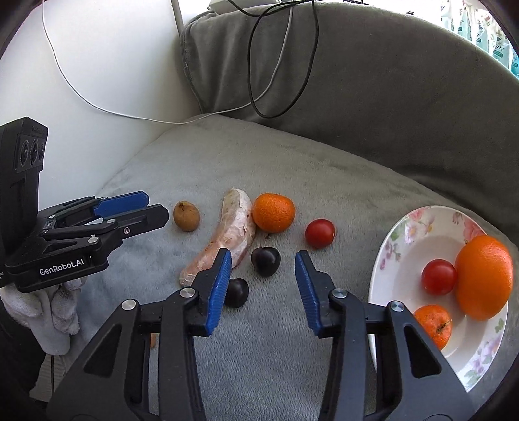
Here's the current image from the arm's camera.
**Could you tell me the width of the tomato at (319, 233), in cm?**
I'd say 2.6 cm.

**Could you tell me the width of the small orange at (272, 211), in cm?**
I'd say 3.6 cm.

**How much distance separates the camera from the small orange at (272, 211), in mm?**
Maybe 162 mm.

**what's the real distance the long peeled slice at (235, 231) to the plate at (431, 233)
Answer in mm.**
177 mm

